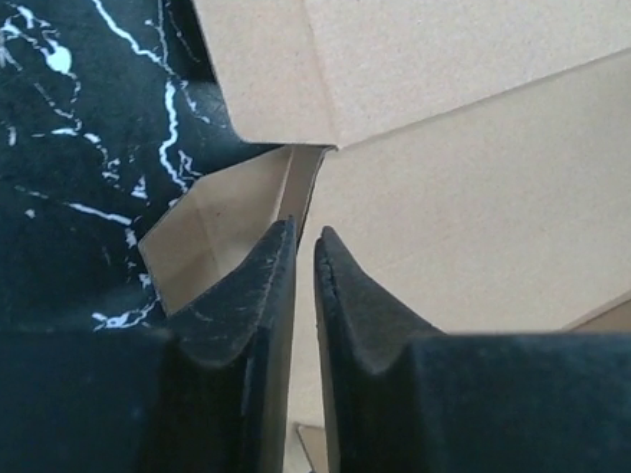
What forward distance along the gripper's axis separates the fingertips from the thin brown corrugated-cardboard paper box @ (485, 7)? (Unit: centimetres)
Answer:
about 4.8 cm
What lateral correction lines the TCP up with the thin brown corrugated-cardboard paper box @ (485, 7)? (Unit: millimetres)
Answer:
right: 48 mm
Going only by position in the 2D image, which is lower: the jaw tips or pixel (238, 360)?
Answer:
pixel (238, 360)
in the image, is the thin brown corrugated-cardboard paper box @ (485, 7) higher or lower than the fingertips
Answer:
higher
